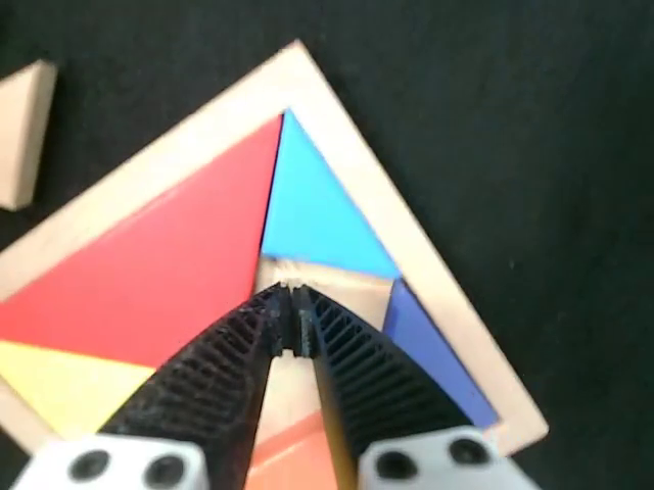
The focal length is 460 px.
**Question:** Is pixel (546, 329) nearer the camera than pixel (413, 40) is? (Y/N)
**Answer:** N

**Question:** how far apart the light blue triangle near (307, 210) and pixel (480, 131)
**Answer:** 46mm

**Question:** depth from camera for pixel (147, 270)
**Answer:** 118mm

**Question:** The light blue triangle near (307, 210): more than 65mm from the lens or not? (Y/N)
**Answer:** Y

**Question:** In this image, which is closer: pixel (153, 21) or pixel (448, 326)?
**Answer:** pixel (153, 21)

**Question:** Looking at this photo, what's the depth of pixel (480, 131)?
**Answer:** 112mm

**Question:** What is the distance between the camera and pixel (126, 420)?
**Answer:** 84mm

